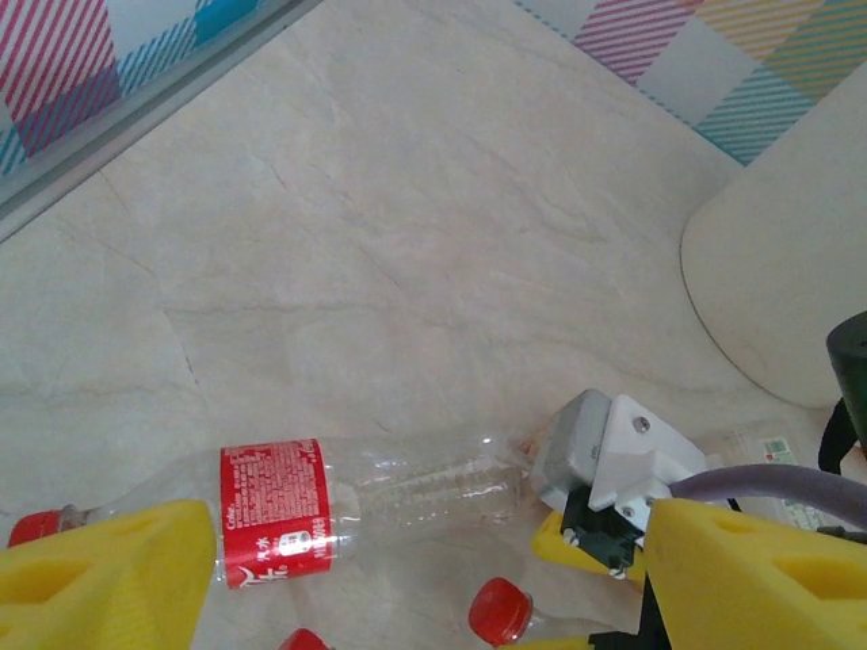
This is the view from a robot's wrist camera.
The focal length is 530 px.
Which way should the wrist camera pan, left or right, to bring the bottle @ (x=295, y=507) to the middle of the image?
Left
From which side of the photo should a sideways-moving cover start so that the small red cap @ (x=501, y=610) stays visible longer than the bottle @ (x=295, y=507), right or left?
Left
